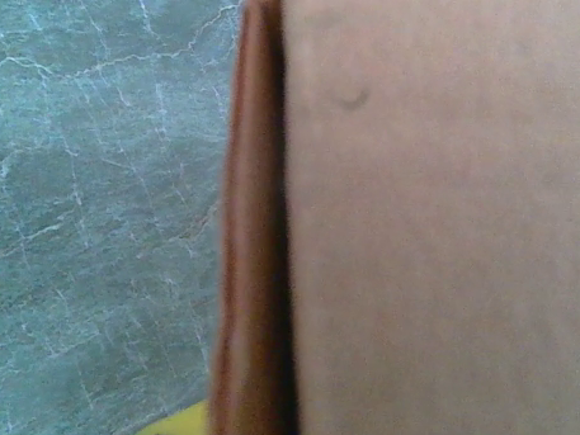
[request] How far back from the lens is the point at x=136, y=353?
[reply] I'd estimate 16.1 cm.
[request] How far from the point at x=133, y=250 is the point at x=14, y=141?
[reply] About 4.5 cm apart.
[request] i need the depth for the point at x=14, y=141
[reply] Looks like 13.7 cm.
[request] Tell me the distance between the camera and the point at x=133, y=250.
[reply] It's 15.8 cm away.
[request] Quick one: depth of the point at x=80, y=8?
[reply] The camera is 14.4 cm from the point at x=80, y=8.
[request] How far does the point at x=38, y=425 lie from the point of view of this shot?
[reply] 14.6 cm from the camera.
